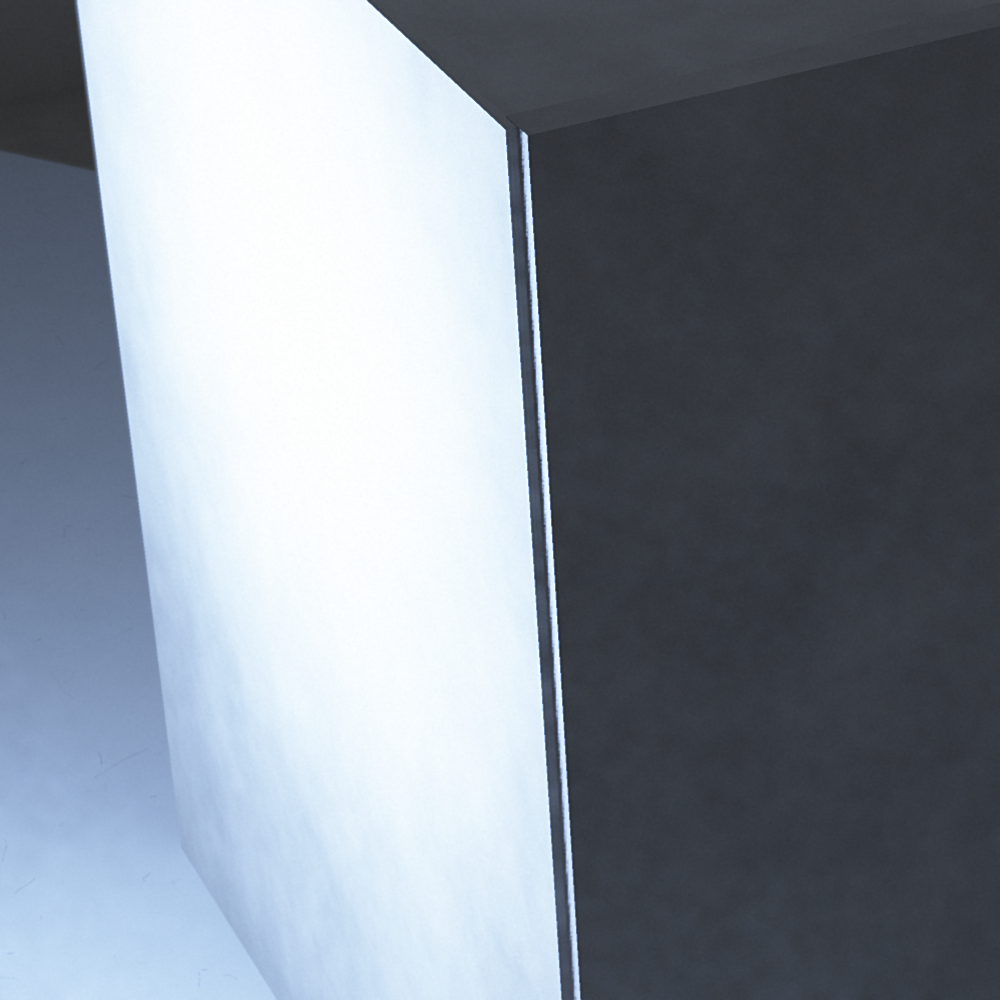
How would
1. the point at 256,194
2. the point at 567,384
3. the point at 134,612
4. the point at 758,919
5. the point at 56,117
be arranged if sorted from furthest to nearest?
the point at 56,117 → the point at 134,612 → the point at 256,194 → the point at 758,919 → the point at 567,384

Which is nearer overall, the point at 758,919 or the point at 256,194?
the point at 758,919

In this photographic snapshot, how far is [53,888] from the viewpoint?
1.705 m

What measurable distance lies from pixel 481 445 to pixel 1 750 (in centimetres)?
67.1

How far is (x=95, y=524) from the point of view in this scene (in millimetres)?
1982

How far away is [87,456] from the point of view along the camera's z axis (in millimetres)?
2045

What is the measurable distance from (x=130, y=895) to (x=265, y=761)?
0.602ft

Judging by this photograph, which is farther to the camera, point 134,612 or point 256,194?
point 134,612

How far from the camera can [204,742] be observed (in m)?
1.633

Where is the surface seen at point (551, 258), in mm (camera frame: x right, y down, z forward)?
(15, -70, 1113)

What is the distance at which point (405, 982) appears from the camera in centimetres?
142.5

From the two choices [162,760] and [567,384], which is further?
[162,760]

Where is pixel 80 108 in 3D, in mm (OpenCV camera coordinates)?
(-503, -469, 4630)

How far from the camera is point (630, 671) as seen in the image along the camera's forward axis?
1.191 metres

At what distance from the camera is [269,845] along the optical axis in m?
1.570

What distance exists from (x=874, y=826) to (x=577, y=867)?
0.350 feet

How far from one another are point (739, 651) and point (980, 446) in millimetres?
99

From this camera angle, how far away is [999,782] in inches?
50.12

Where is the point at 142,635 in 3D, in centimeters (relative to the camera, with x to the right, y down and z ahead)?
(-17.4, 6.6, 188.5)

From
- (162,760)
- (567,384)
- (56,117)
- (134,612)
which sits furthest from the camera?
(56,117)

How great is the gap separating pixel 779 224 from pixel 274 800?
19.06 inches

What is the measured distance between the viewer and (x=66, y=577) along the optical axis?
193.8 centimetres

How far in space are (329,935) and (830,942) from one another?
0.298m
